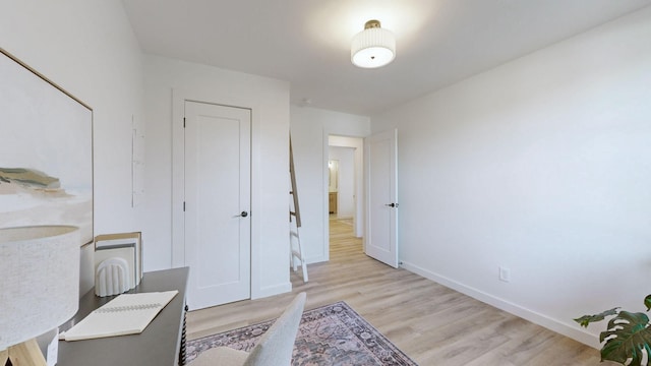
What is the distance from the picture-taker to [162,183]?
230cm

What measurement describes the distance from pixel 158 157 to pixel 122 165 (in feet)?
2.40

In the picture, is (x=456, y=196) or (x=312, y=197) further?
(x=312, y=197)

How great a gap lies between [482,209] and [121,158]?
10.6 feet

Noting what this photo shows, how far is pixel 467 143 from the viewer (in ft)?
9.09

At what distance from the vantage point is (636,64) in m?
1.71

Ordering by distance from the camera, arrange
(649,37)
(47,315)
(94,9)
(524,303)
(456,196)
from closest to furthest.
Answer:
(47,315)
(94,9)
(649,37)
(524,303)
(456,196)

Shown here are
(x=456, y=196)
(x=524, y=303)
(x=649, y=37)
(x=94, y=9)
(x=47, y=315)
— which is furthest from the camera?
(x=456, y=196)

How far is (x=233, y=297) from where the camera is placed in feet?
8.41

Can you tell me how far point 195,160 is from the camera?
95.0 inches

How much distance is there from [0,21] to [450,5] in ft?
6.88

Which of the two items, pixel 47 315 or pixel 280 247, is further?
pixel 280 247

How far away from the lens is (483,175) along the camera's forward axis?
262 centimetres

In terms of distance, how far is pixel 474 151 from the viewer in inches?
106

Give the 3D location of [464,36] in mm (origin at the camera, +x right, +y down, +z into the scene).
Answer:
(1120, -1186, 1971)

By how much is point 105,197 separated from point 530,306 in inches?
134

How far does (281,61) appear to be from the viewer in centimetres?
238

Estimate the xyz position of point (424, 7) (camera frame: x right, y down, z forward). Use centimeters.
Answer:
(67, -118, 164)

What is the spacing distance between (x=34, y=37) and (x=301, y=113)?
3.11m

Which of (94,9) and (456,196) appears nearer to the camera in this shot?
(94,9)

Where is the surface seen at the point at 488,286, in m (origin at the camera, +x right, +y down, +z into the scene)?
(1.71, 1.08, 2.56)

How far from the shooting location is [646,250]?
1666 mm

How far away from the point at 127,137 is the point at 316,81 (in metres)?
1.93
